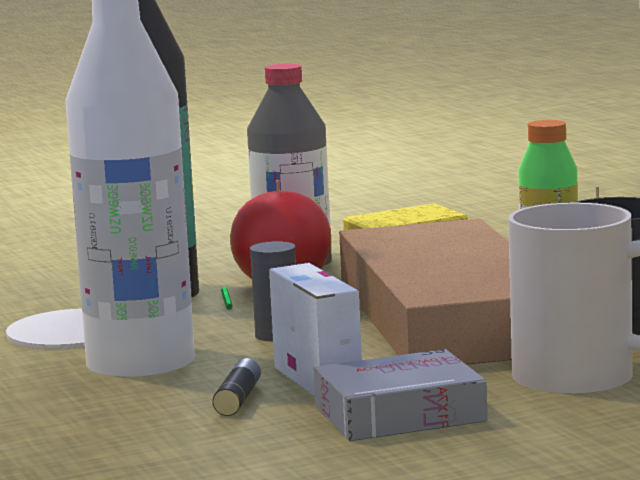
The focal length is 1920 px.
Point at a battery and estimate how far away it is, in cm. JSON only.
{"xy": [236, 387], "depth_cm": 121.8}
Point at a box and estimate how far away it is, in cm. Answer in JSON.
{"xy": [312, 321], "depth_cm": 123.0}
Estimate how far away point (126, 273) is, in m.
1.290
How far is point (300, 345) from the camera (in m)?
1.257
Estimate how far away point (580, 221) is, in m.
1.277
